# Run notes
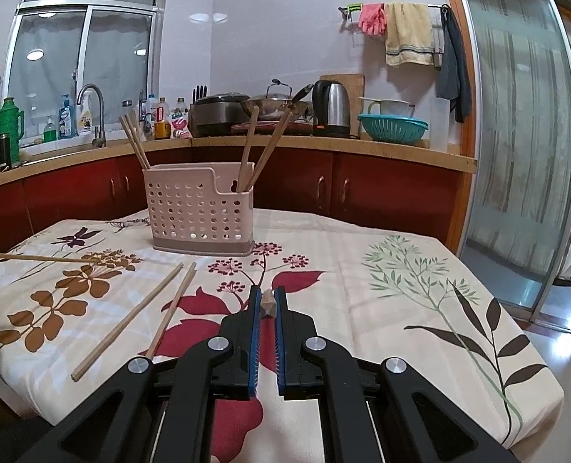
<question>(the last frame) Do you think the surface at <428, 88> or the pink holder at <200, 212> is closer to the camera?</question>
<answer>the pink holder at <200, 212></answer>
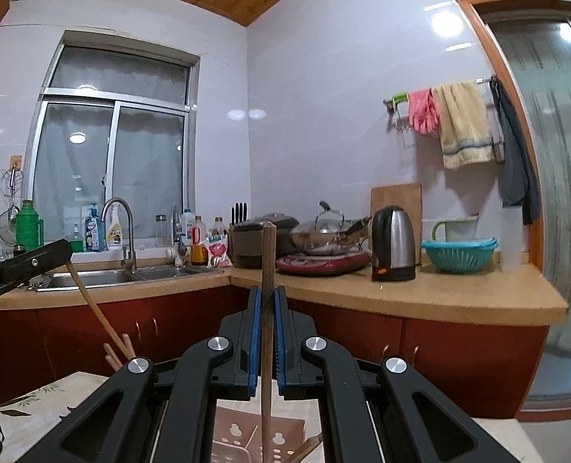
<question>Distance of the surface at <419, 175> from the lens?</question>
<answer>roughly 1.01 m</answer>
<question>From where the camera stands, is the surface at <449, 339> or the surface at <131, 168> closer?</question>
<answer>the surface at <449, 339></answer>
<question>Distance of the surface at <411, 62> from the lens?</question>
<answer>roughly 0.94 m</answer>
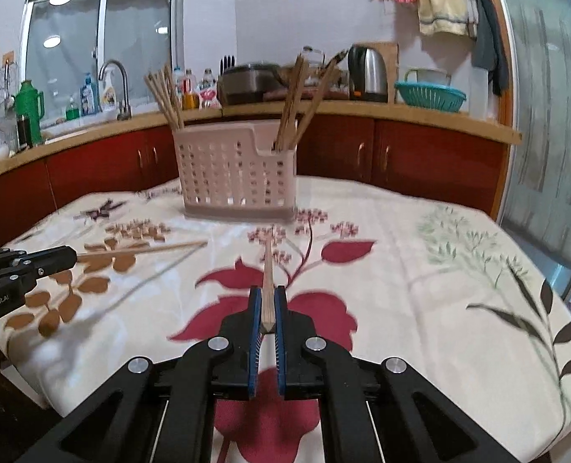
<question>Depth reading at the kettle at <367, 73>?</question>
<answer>roughly 0.73 m</answer>
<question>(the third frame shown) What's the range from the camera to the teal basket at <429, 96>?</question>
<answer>roughly 0.72 m</answer>
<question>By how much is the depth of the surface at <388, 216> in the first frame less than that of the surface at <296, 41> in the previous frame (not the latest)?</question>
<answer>0.75 m</answer>
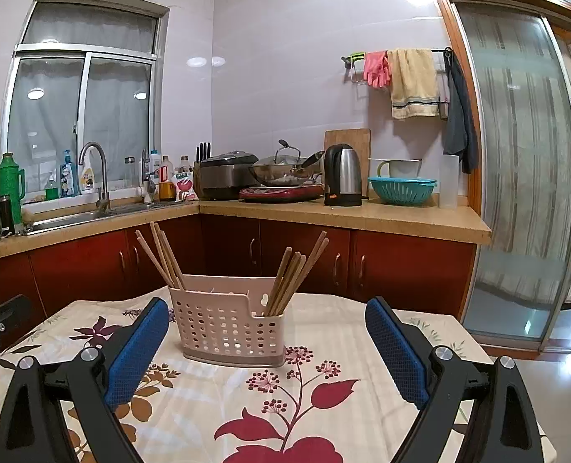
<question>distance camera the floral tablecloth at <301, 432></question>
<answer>roughly 0.26 m</answer>
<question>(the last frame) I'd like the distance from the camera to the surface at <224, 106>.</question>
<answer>roughly 1.69 m</answer>
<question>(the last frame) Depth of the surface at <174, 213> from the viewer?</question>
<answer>roughly 1.03 m</answer>
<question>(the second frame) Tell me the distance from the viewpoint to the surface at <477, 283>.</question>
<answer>roughly 0.57 m</answer>
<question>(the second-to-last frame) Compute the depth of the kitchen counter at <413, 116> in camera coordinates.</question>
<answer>roughly 0.55 m</answer>
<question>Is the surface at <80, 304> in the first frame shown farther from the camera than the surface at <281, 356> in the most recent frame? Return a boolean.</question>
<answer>false</answer>
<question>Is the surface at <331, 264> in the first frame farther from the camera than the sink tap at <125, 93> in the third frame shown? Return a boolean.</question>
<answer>false</answer>
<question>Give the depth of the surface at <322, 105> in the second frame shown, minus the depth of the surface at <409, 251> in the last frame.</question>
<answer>0.69 m</answer>
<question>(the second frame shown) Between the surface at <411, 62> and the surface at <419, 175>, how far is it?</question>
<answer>roughly 0.59 m</answer>
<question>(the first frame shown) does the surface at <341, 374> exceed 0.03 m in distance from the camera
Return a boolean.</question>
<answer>true</answer>
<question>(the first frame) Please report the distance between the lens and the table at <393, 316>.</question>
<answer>roughly 0.28 m</answer>
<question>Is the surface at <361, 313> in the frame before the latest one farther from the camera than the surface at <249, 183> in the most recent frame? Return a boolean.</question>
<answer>false</answer>
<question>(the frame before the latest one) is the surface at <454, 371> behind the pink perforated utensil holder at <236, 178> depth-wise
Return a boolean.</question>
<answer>false</answer>
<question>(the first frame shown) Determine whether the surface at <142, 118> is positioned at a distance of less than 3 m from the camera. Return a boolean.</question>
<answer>true</answer>
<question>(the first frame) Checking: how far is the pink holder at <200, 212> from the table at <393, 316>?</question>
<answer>roughly 0.32 m</answer>
